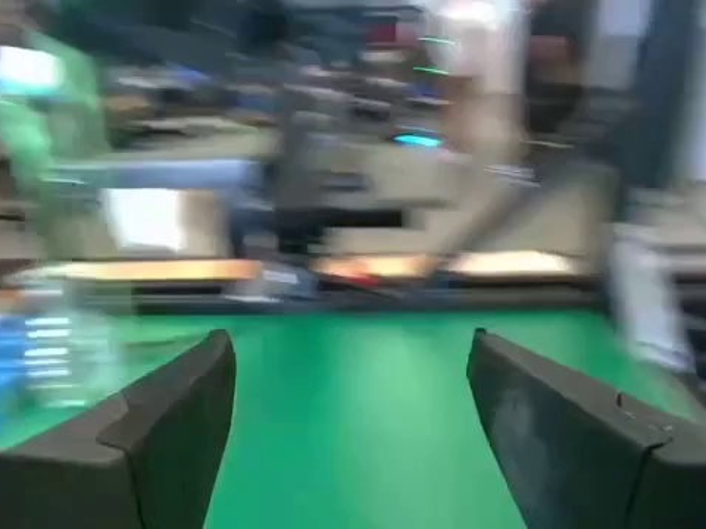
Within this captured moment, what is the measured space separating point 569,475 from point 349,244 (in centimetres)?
76.3

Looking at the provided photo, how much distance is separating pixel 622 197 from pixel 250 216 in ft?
1.937

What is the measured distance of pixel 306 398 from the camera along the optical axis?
445mm

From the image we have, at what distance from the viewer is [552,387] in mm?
79

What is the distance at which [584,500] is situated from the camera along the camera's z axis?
0.071 meters

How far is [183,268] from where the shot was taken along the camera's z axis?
0.728 meters

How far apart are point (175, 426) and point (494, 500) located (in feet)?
1.089

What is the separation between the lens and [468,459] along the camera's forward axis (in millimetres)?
377

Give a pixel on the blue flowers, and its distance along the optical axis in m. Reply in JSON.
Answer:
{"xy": [0, 373], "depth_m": 0.438}

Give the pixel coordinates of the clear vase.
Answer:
(59, 346)

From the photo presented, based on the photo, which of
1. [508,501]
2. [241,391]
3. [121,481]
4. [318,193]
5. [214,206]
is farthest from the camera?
[214,206]

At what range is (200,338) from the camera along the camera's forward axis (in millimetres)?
549

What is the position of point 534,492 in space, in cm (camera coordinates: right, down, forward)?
(3.1, 3.9, 8.3)

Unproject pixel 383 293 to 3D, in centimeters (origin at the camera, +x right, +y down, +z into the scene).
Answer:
(3.6, 3.6, 60.0)

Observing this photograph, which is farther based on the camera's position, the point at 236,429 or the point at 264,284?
the point at 264,284

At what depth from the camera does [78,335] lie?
1.408 feet

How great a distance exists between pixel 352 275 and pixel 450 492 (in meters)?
0.330

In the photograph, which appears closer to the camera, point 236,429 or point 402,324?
point 236,429

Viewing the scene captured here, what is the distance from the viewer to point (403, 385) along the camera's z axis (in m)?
0.462
